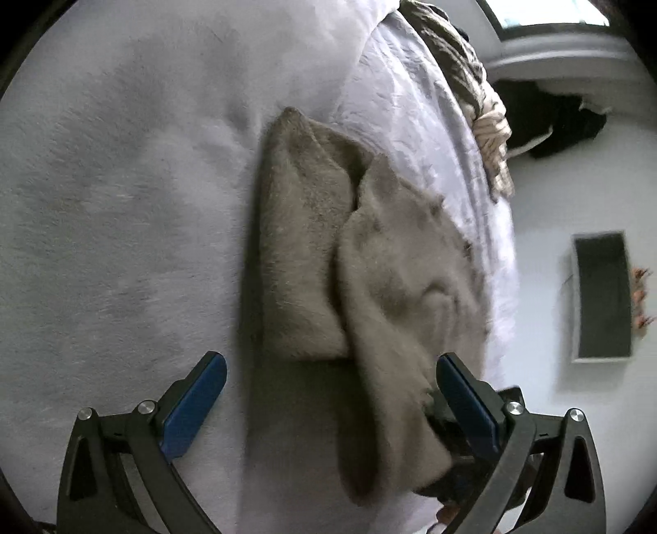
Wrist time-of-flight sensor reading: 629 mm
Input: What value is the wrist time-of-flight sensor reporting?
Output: The wrist time-of-flight sensor reads 629 mm.
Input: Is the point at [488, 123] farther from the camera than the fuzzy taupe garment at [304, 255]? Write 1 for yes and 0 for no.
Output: 1
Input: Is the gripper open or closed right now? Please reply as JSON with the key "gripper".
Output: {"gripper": "open"}
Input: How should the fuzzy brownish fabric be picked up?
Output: Pinch a raised fold and lift gently.
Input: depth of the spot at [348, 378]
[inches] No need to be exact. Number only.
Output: 6
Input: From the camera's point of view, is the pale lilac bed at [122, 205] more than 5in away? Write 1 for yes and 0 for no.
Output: 0
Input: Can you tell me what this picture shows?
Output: A gripper with blue-padded fingers is held over a fuzzy brownish-grey piece of fabric lying on a pale lilac-grey bed, with a white wall and a window in the background.
